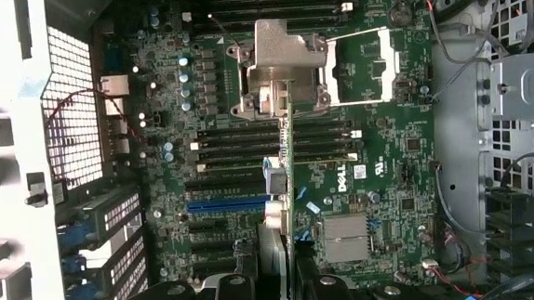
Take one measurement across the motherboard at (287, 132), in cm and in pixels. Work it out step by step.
Physical size ≈ 27.7 cm
Endpoints: (138, 137), (432, 129)
Apparent size = √((432 - 138)² + (137 - 129)²) = 294 px
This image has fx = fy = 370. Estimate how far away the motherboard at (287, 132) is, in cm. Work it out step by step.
Distance = focal length · physical size / apparent size = 370 · 27.7 / 294 = 34.9 cm
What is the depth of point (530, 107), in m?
0.272
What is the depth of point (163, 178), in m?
0.351
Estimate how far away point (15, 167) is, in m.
0.361
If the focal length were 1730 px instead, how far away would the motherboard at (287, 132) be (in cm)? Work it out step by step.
Distance = focal length · physical size / apparent size = 1730 · 27.7 / 294 = 163.0 cm
